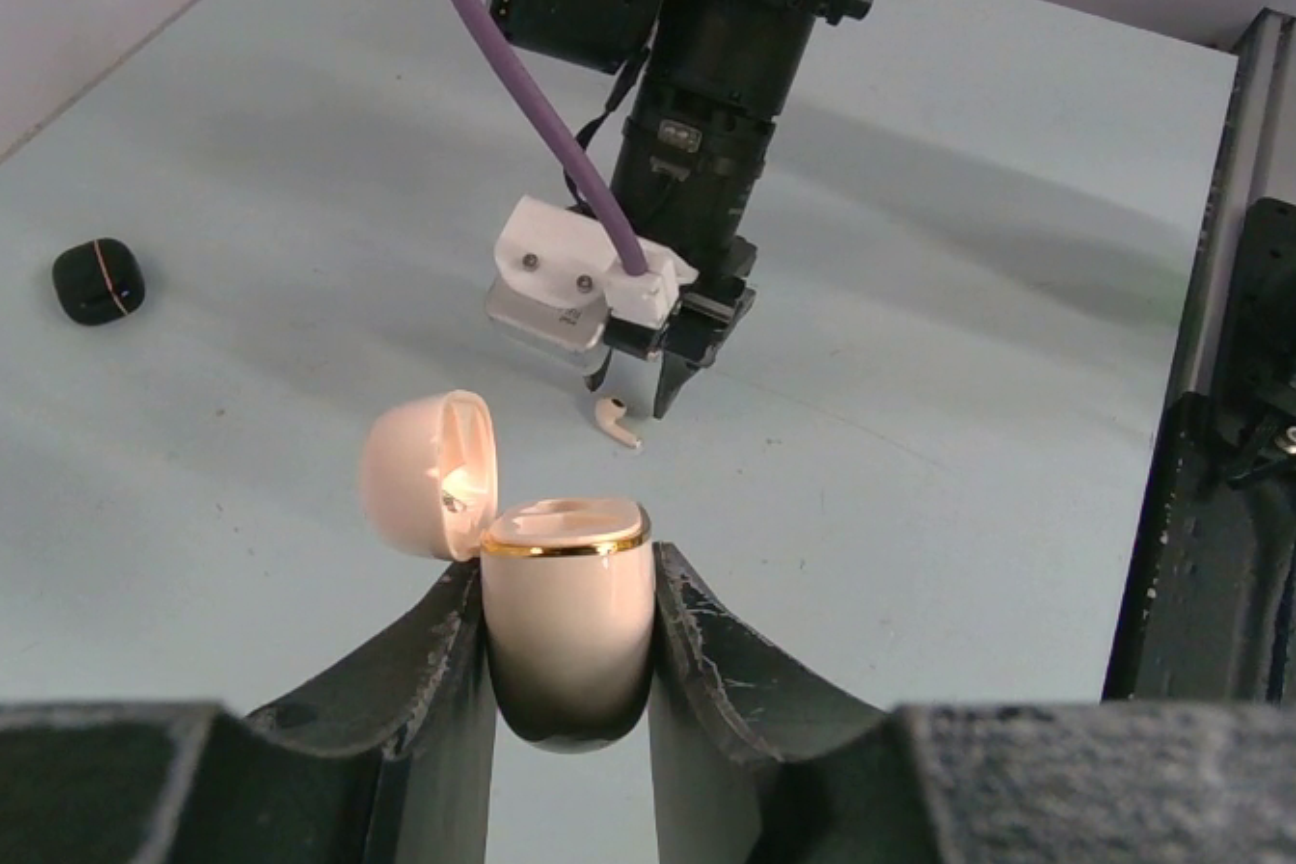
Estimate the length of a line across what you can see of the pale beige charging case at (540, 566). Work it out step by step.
Real size ≈ 4.9 cm
Edge pixels: (425, 399), (639, 708)
Size in pixels = √((639 - 425)² + (708 - 399)²) = 376 px
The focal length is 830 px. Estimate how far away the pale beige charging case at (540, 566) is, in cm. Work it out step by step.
Depth = focal length × real size / size in pixels = 830 × 4.9 / 376 = 10.8 cm
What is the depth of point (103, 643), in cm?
38.4
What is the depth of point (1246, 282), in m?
0.484
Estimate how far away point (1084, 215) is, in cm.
52.3
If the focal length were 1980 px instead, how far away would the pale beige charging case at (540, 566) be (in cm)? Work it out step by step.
Depth = focal length × real size / size in pixels = 1980 × 4.9 / 376 = 25.8 cm
